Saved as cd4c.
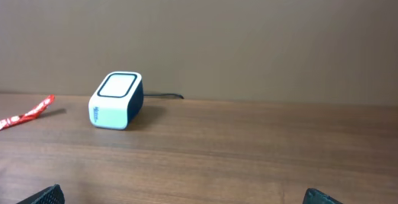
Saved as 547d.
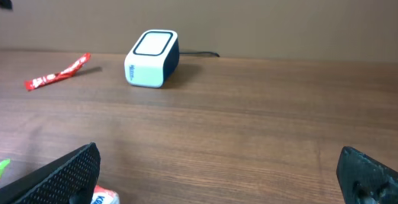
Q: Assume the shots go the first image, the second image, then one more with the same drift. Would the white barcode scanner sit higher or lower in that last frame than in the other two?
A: Higher
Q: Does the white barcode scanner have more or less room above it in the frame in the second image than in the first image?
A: Less
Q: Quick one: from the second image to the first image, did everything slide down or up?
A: Down
